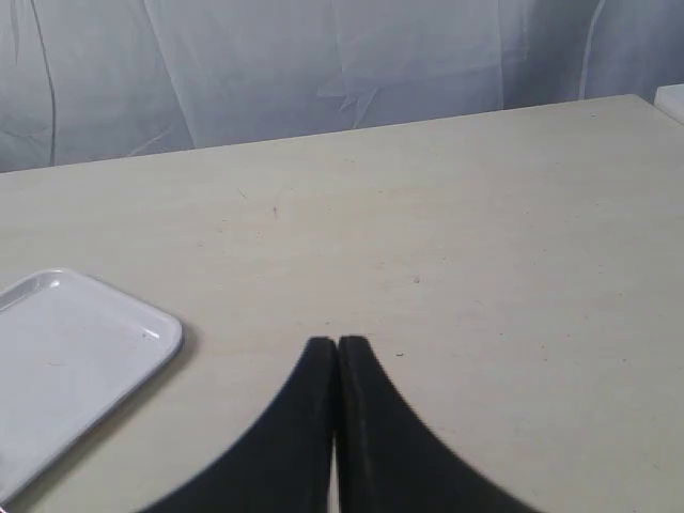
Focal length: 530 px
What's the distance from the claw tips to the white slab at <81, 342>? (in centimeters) roughly 34.1 cm
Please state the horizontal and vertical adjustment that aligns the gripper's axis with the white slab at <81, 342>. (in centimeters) left: 19.0 cm and down: 14.2 cm
